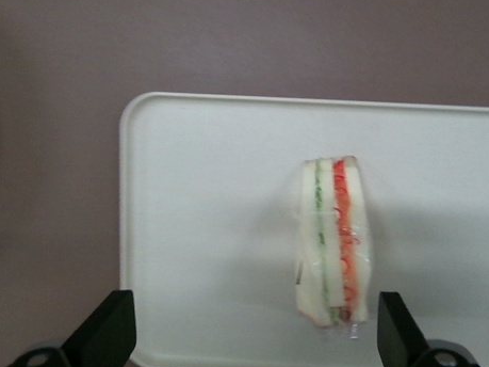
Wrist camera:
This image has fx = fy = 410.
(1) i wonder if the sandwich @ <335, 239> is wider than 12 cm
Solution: No
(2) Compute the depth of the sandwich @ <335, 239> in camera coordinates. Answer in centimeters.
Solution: Roughly 32.0 cm
